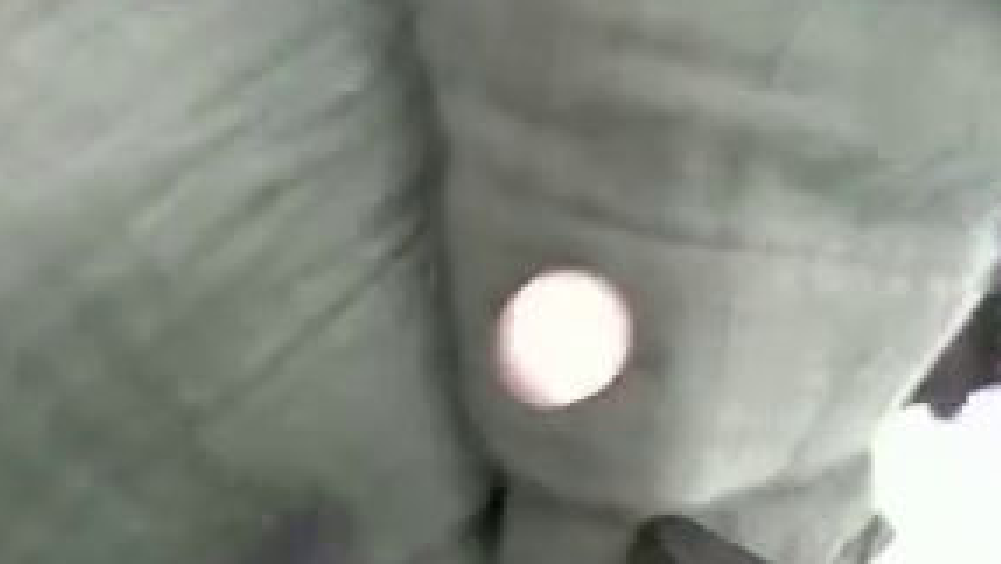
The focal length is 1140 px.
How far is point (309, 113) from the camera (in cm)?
10.5
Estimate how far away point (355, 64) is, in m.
0.106
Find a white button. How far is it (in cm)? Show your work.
Position in the image: (561, 334)
Opposite edges: (563, 271), (563, 404)
Size in pixels = 404 − 271 = 133 px
Physical size ≈ 1.3 cm
Depth = focal length × physical size ÷ size in pixels = 1140 × 1.3 ÷ 133 = 11.1 cm
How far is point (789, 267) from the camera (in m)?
0.106
